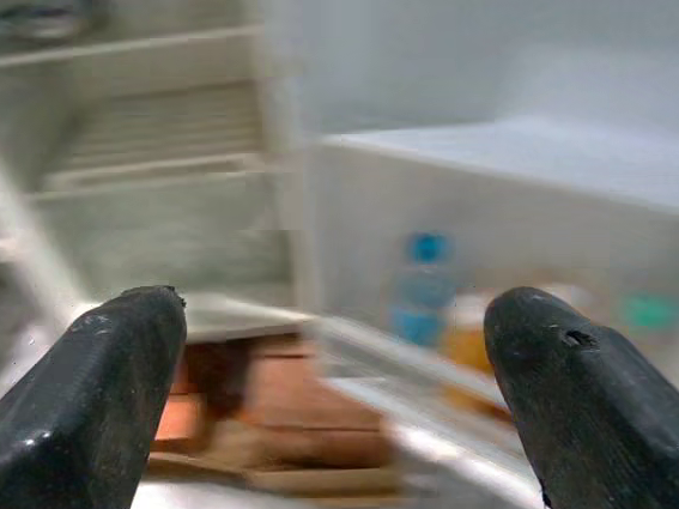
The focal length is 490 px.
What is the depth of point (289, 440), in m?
0.82
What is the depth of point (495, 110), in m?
0.39
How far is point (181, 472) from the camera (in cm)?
88.8
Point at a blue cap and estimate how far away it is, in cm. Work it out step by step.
Position in the image: (426, 248)
Opposite edges: (408, 247), (448, 247)
Size in pixels = 448 - 408 = 40 px
Physical size ≈ 3.8 cm
Distance = focal length × physical size / size in pixels = 490 × 3.8 / 40 = 46.5 cm
